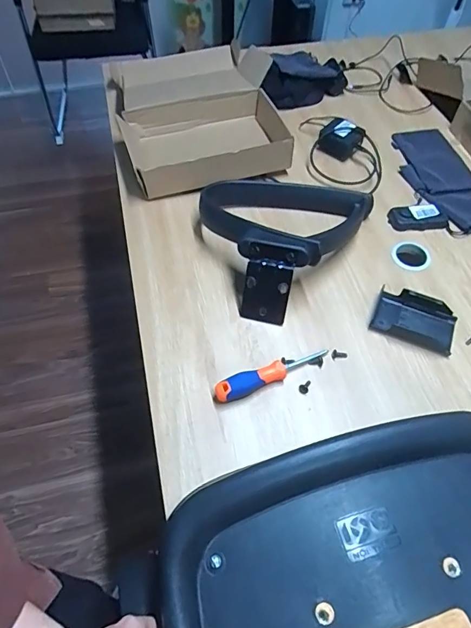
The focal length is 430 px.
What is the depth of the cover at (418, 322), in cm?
68.1
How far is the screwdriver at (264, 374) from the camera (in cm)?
62.3
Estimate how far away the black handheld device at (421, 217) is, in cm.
81.0
